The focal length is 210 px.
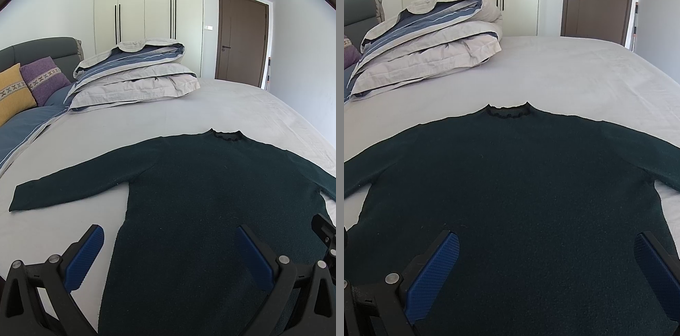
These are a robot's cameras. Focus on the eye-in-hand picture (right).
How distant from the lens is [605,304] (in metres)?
0.208

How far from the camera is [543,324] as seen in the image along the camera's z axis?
20.2 cm

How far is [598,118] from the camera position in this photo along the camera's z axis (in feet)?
1.808

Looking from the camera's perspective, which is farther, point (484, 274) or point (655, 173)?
point (655, 173)

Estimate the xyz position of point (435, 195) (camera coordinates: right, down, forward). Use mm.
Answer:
(-146, 49, 376)

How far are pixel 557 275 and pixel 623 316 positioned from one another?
0.106 meters

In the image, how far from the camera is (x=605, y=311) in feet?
0.660

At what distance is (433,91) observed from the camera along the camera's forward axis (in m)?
0.763

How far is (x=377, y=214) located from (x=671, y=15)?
8.748ft

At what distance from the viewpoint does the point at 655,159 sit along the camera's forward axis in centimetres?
39.0

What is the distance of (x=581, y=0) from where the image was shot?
6.679 ft

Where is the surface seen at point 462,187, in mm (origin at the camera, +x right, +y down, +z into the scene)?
(-91, 34, 380)

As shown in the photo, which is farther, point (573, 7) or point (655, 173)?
point (573, 7)

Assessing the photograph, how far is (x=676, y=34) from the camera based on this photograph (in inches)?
50.74

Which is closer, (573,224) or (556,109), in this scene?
(573,224)

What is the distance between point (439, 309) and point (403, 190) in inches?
9.88

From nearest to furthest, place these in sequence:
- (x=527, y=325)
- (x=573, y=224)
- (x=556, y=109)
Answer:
(x=527, y=325), (x=573, y=224), (x=556, y=109)

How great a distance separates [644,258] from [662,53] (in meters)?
2.517

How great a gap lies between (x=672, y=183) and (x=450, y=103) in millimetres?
685

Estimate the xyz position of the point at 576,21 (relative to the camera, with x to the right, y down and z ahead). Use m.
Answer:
(0.770, -2.003, 2.269)

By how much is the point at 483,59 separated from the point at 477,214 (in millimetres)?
666

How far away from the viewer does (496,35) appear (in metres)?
0.749

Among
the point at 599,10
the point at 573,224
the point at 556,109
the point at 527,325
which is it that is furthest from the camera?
the point at 599,10
